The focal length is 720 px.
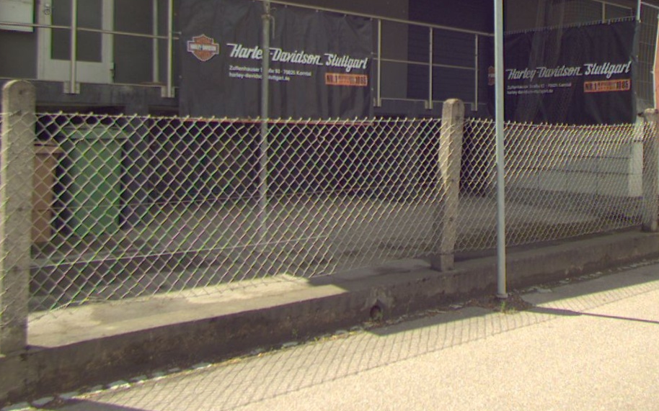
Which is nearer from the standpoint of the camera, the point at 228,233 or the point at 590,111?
the point at 228,233

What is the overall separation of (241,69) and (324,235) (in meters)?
2.20

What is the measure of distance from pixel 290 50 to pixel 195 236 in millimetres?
2658

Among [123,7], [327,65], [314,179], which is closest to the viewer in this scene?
[327,65]

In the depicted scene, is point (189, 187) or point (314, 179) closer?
point (189, 187)

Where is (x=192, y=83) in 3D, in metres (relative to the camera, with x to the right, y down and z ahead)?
(-1.50, -1.30, 7.95)

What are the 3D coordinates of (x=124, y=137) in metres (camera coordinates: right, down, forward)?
(-2.06, -0.68, 7.42)

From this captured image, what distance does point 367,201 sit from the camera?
10090 mm

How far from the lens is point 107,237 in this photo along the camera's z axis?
7186mm

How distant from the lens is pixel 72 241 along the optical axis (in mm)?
6981

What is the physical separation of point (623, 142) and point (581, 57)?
130 centimetres

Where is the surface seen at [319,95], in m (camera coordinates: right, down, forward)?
(-0.13, -1.33, 8.91)

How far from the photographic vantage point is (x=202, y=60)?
794 cm

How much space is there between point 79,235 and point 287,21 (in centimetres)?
335

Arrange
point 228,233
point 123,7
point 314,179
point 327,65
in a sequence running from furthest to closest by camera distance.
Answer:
point 314,179 → point 123,7 → point 327,65 → point 228,233

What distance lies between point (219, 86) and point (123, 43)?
7.52ft

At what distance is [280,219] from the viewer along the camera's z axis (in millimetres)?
8373

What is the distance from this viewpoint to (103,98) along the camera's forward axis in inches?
293

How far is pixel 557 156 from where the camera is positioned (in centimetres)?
1005

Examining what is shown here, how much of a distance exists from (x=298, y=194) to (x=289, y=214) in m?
2.06

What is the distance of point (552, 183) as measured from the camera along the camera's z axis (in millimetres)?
10150

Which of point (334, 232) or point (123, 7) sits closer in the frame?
point (334, 232)

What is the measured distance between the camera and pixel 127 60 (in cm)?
970
